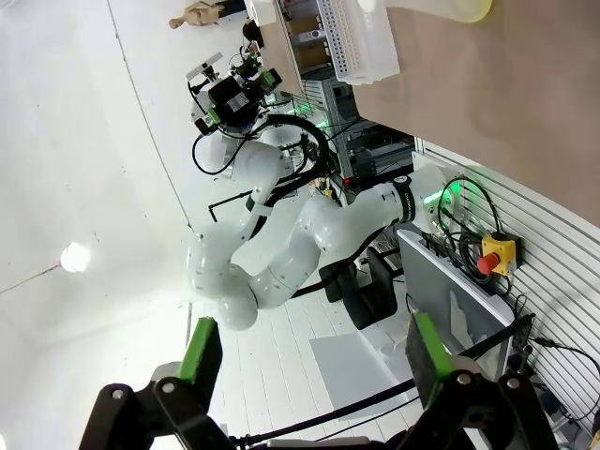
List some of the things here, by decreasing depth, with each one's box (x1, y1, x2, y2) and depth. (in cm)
1. black office chair: [320, 247, 404, 330]; 235.4 cm
2. grey computer monitor: [398, 230, 513, 381]; 87.1 cm
3. white plastic basket: [317, 0, 399, 84]; 74.8 cm

